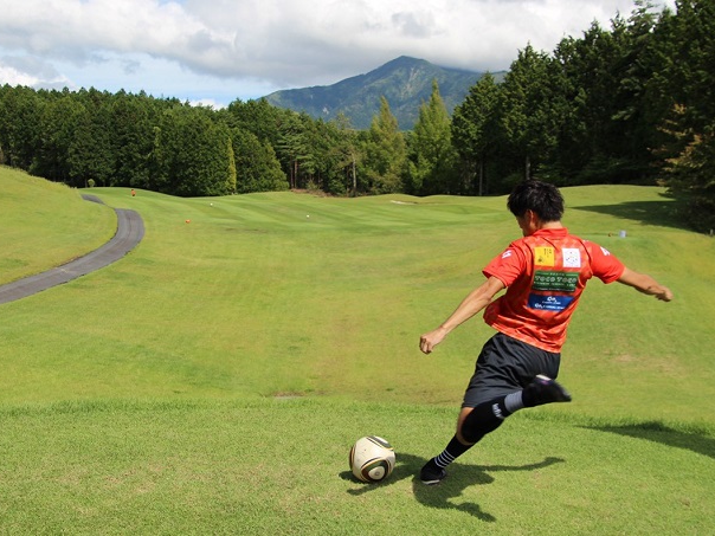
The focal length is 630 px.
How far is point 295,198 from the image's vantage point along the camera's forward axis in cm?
7610

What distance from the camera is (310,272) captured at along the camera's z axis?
28.9m

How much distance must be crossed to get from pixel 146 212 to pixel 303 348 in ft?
90.2

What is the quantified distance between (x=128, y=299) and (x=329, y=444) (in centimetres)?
1739

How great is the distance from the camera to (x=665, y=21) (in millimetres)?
59044

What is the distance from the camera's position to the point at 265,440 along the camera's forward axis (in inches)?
263

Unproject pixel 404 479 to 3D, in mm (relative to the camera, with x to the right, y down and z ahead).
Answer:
(423, 1910, 5699)

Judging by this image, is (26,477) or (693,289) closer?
(26,477)

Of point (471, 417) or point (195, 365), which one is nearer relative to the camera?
point (471, 417)

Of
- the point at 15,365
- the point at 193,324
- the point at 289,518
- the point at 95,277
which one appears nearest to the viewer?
the point at 289,518

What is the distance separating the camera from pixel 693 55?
3742 cm

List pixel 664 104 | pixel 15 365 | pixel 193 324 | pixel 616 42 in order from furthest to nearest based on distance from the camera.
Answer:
pixel 616 42 > pixel 664 104 > pixel 193 324 > pixel 15 365

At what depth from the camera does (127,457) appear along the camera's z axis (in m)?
6.00

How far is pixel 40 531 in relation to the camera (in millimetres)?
4469

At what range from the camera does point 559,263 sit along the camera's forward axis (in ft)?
17.0

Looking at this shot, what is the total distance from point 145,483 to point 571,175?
7644cm

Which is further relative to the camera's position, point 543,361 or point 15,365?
point 15,365

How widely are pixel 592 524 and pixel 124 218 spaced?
3783 centimetres

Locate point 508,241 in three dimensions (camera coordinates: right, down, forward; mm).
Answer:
(7201, -1241, 29942)

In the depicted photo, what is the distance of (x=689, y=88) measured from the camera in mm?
37976

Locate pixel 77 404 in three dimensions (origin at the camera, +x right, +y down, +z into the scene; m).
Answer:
(-3.88, 1.89, 8.97)

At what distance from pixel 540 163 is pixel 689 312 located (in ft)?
208

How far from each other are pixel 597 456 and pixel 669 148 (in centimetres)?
4226
